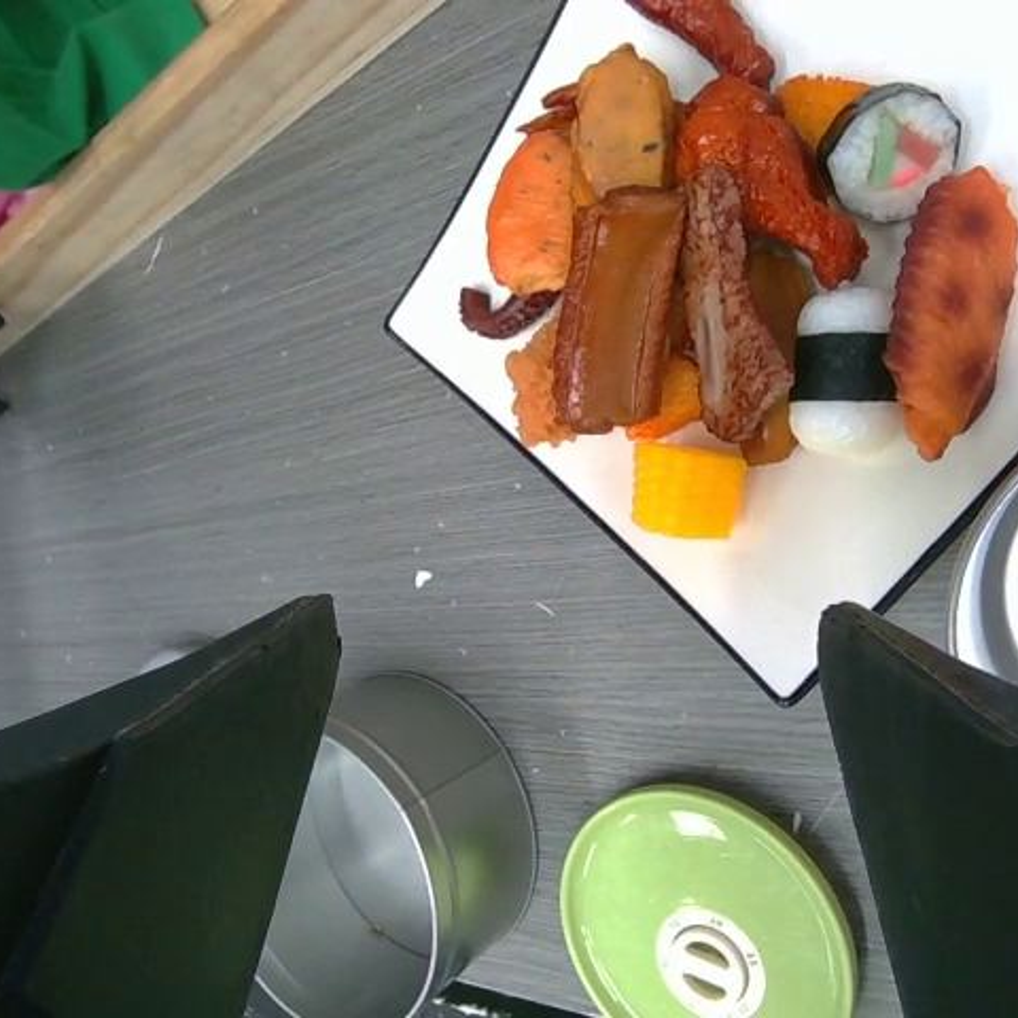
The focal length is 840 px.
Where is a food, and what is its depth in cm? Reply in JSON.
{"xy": [959, 270], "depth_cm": 21.2}
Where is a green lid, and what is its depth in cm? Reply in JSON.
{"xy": [698, 913], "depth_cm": 30.4}
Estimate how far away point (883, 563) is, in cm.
25.1
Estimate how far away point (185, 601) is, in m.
0.460
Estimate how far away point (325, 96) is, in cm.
36.8
